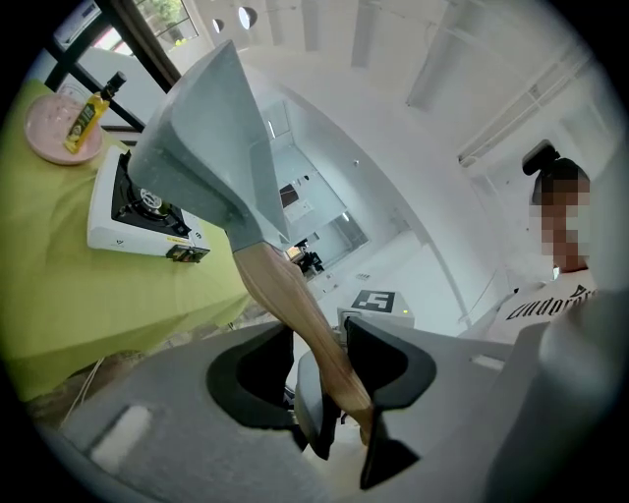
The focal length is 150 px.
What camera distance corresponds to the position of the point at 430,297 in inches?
52.56

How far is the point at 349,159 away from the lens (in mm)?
3018

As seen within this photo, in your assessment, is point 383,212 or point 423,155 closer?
point 423,155

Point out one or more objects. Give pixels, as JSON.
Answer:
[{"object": "handle", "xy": [301, 315]}, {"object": "stove", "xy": [137, 212]}, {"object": "pan", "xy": [212, 137]}]

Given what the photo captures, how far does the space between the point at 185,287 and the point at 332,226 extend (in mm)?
6681

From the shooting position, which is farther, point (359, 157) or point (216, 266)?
point (359, 157)

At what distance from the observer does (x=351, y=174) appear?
132.84 inches

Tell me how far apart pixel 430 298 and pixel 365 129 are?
2127 millimetres

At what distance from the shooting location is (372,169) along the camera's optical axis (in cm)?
152.5

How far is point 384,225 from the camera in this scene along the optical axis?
3357 millimetres

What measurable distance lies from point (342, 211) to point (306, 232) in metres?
1.007

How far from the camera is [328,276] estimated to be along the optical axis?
2504 mm

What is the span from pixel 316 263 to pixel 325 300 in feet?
14.803

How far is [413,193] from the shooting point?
1392 mm

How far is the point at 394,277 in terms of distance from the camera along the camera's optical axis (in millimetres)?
1359

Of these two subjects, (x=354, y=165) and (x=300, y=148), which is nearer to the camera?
(x=354, y=165)

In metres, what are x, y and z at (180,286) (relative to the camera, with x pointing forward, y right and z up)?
(0.310, -0.366, -0.100)

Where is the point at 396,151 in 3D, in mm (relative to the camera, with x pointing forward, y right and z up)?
(1456, 949, 1163)
